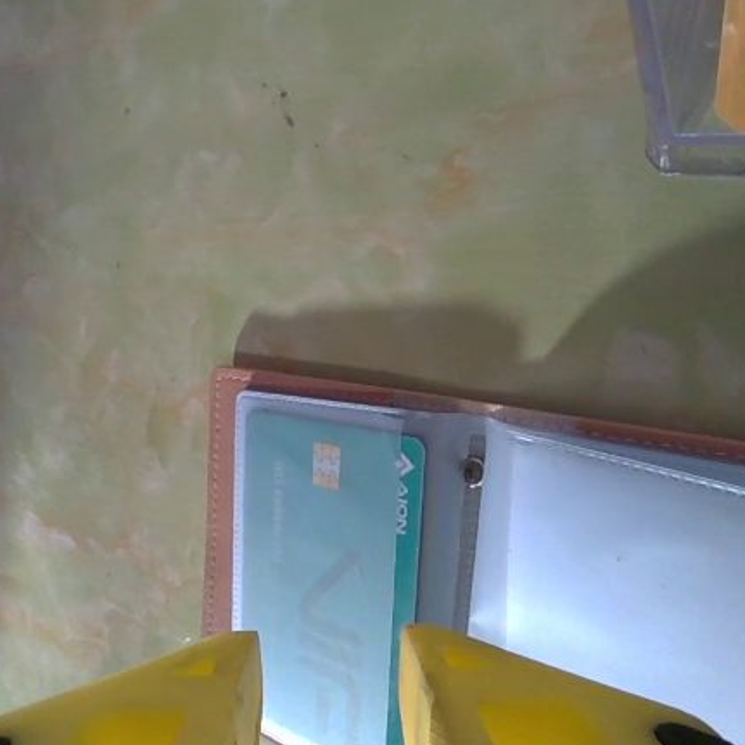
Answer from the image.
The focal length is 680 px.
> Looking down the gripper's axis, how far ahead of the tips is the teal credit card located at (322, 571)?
6.5 centimeters.
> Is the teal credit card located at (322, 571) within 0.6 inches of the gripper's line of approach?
No.
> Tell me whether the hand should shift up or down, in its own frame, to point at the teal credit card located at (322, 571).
Down.
